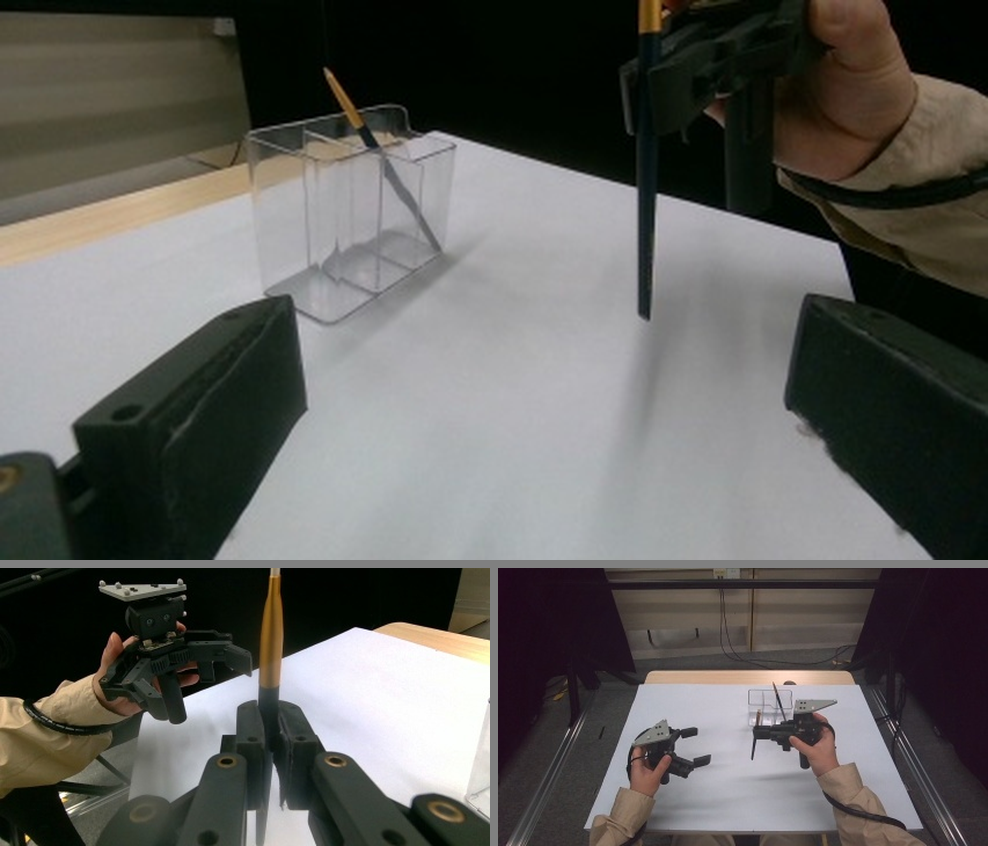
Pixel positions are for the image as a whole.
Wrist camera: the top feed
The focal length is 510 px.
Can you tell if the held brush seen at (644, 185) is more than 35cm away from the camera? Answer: No.
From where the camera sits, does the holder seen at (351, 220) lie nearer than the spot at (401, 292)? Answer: Yes.
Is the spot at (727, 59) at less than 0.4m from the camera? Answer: Yes.
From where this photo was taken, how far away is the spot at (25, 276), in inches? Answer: Somewhere near 11.6in.
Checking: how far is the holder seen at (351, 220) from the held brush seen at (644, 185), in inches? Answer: Close to 6.3in.
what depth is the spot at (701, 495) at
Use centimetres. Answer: I'd say 23.0cm.
